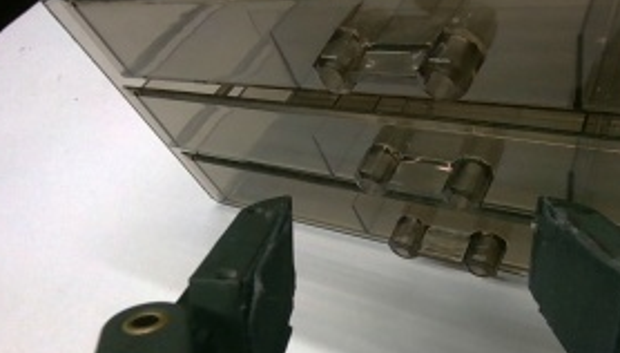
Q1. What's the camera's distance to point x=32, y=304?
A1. Roughly 232 mm.

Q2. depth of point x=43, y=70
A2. Roughly 408 mm.

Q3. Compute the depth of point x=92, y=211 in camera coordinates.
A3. Roughly 261 mm.

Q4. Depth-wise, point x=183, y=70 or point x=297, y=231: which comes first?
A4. Point x=183, y=70.

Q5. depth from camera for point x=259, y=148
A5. Roughly 165 mm.

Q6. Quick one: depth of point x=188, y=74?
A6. Roughly 155 mm.

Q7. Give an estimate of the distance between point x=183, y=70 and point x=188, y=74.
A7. Roughly 2 mm.

